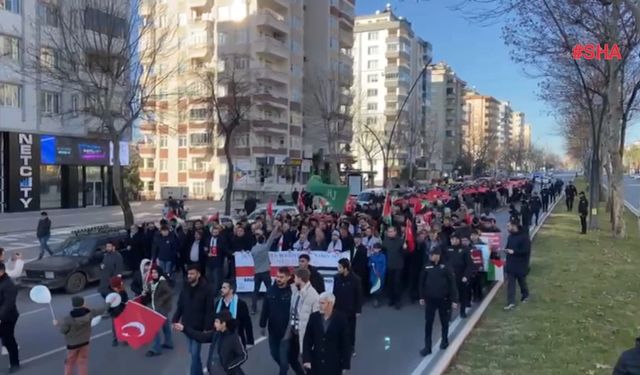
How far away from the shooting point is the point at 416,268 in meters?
13.5

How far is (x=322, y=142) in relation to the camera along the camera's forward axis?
7338cm

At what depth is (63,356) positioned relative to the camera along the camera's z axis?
9.80 metres

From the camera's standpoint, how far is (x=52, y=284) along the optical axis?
50.0 ft

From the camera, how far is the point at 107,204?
159 ft

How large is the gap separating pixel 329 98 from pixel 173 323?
56929 mm

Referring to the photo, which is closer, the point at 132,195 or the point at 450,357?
the point at 450,357

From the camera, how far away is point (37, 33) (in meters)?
39.2

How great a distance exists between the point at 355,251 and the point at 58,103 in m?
34.8

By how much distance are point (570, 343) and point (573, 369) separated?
134 cm

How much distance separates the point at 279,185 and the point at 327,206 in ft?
117

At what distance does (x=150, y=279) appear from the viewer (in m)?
9.88

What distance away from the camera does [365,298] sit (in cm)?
1378

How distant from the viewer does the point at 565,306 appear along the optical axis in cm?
1233

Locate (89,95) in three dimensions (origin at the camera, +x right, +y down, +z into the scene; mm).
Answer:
(-10219, -4079, 27562)

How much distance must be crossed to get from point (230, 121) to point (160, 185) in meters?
26.0

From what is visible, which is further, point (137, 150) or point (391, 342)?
point (137, 150)

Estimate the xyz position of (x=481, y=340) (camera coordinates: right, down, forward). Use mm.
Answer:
(2592, 2455, 9977)

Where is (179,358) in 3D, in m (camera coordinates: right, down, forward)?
(-2.18, 2.65, 9.62)

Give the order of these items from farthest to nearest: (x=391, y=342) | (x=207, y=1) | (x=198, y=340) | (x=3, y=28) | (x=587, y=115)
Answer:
(x=207, y=1)
(x=587, y=115)
(x=3, y=28)
(x=391, y=342)
(x=198, y=340)

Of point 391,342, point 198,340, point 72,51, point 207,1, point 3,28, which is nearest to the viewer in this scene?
point 198,340

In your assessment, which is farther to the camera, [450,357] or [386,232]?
[386,232]

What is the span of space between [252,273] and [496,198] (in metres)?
31.2
